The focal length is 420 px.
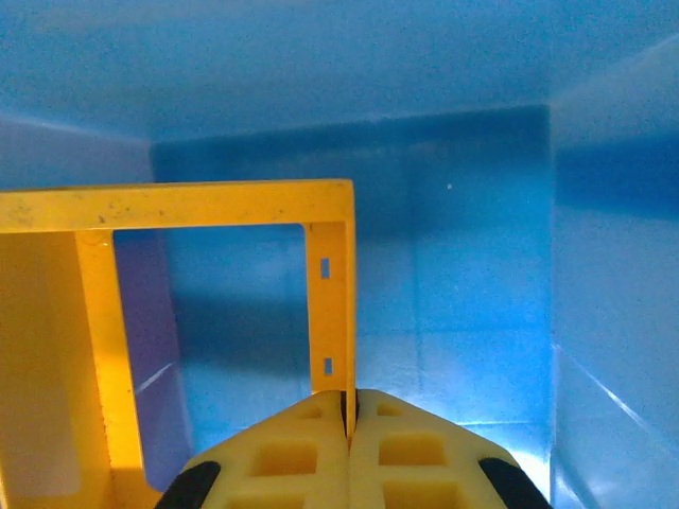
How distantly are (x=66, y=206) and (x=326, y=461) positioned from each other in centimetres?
5.7

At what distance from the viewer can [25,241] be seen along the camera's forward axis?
91mm

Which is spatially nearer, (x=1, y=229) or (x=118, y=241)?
(x=1, y=229)

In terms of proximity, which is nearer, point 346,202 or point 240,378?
point 346,202

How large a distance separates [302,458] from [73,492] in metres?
0.07

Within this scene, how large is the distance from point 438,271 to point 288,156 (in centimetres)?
6.1

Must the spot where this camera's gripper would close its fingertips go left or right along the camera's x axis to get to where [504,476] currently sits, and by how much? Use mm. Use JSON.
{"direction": "right", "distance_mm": 21}

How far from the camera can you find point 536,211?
126 millimetres

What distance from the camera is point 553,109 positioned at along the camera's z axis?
123 millimetres

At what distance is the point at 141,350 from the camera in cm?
12.5

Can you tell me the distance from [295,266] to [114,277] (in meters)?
0.05

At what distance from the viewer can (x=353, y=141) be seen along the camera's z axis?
0.426 feet

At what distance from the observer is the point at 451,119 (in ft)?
0.41

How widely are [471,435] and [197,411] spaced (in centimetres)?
11.2

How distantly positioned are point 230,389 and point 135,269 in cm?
5.5

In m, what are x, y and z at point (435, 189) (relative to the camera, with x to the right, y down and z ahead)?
(0.029, -0.020, 0.129)

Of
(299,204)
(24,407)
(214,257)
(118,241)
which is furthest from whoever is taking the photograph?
(214,257)

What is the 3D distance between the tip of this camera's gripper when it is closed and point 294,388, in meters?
0.06

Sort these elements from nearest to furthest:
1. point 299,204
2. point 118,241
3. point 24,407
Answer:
point 299,204
point 24,407
point 118,241

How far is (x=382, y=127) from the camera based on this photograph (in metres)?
0.13

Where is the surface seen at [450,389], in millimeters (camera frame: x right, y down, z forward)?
(37, 46, 141)

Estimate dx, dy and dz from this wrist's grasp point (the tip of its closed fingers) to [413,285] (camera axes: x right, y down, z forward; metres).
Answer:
(0.022, -0.025, 0.042)

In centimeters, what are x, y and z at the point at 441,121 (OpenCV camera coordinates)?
(3.0, -4.1, 12.6)

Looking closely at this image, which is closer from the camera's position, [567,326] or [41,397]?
[41,397]

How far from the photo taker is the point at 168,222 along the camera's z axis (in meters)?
0.07

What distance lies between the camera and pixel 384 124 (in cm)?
12.8

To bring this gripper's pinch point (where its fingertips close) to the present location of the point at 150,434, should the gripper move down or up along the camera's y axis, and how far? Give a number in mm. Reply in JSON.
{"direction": "down", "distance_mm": 19}
